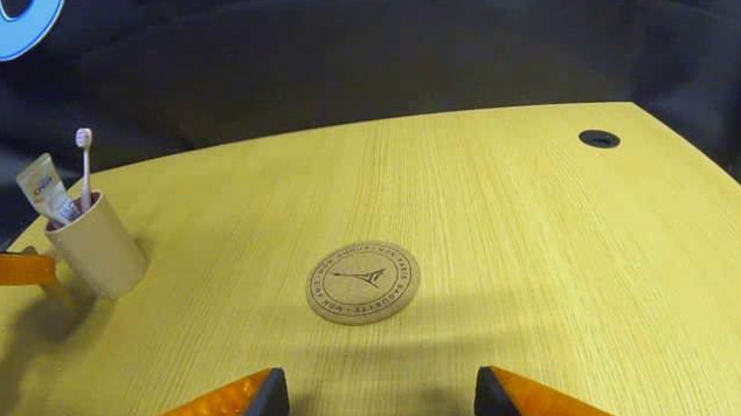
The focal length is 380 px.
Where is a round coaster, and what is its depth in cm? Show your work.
Pixel: (365, 277)
Opposite edges: (307, 282), (417, 282)
Size in pixels = 417 - 307 = 110 px
Physical size ≈ 9.0 cm
Depth = focal length × physical size / size in pixels = 380 × 9.0 / 110 = 31.1 cm
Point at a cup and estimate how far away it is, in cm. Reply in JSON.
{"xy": [95, 245], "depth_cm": 28.9}
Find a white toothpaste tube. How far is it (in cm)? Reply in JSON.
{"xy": [48, 193], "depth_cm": 25.8}
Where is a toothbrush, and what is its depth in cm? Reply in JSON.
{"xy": [84, 131], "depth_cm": 29.5}
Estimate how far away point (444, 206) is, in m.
0.359
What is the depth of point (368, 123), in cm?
56.4
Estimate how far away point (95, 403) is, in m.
0.211
